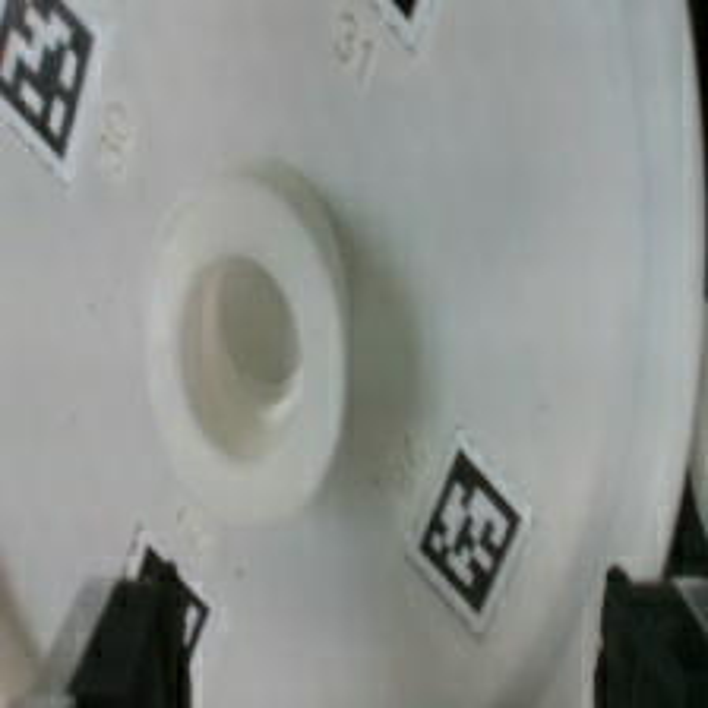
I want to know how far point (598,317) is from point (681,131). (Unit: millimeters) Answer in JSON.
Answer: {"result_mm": 30}
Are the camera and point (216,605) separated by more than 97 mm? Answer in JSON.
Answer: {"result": true}
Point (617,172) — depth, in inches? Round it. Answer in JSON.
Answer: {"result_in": 5}
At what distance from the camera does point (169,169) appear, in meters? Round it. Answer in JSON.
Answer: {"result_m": 0.12}
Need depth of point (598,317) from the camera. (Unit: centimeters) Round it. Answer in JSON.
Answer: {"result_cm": 13}
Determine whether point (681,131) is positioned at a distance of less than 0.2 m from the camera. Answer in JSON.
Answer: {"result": true}
